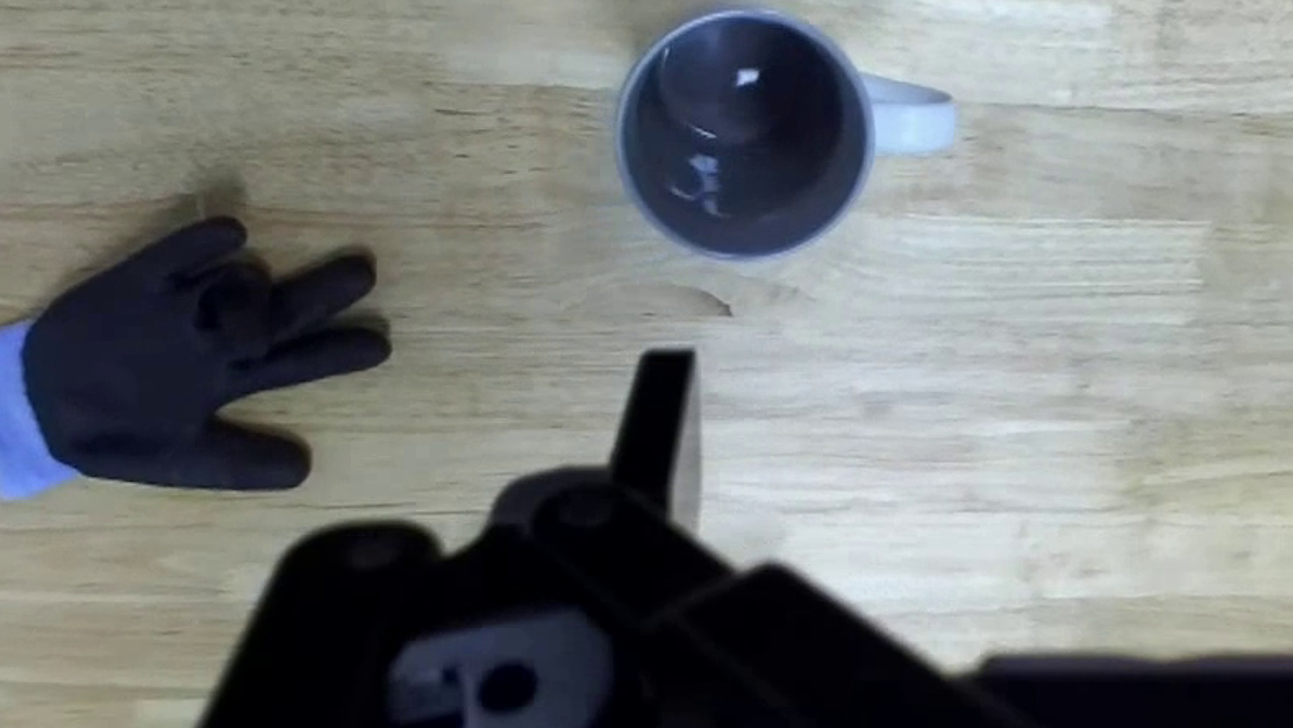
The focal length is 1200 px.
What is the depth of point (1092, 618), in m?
0.619
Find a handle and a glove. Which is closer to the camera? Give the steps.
Handle: pixel (916, 110), depth: about 41.4 cm
Glove: pixel (174, 335), depth: about 50.0 cm
Compare the depths: 41.4 < 50.0
Closer to the camera: handle
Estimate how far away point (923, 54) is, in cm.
51.2
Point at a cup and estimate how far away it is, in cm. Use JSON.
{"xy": [756, 127], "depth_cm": 50.6}
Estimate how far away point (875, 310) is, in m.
0.550
